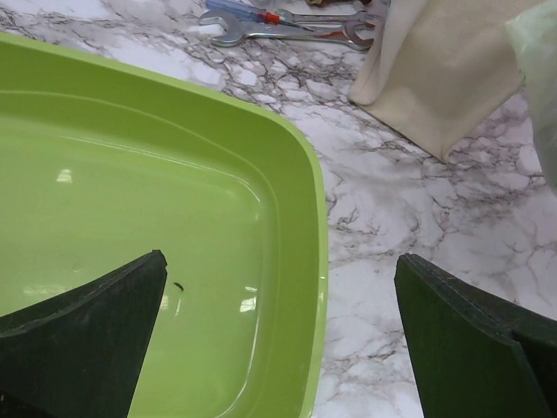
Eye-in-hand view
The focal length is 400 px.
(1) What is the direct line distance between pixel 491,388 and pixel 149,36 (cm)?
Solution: approximately 44.4 cm
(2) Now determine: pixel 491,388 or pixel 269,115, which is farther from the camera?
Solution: pixel 269,115
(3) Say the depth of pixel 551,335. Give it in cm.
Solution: approximately 7.2 cm
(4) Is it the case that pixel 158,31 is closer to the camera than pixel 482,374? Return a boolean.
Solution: false
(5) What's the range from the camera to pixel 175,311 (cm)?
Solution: approximately 32.4 cm
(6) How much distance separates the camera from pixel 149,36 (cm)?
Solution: approximately 42.2 cm
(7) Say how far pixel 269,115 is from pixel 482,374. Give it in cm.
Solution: approximately 27.9 cm
